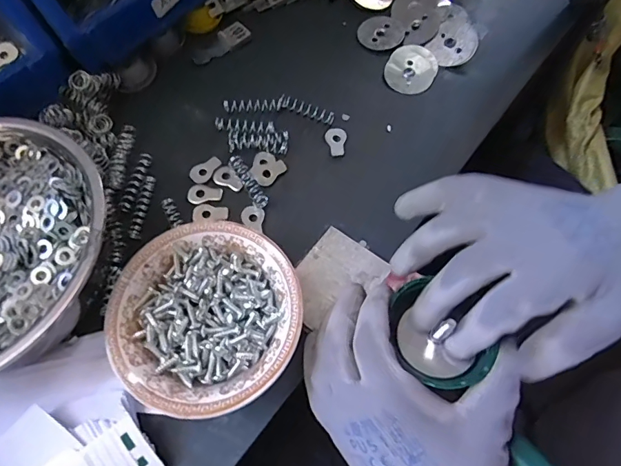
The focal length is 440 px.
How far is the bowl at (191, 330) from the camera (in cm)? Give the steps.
Edges: (104, 317), (302, 317)
Real size ≈ 13.4 cm
Apparent size = 302 - 104 = 198 px
Depth = focal length · real size / apparent size = 440 · 13.4 / 198 = 29.8 cm
